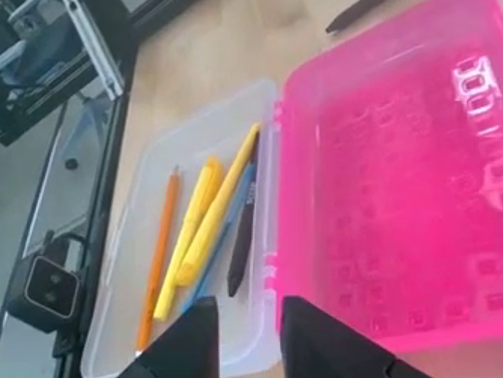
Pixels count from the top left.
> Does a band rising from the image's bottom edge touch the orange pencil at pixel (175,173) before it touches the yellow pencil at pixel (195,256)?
no
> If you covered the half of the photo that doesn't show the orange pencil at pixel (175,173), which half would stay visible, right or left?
left
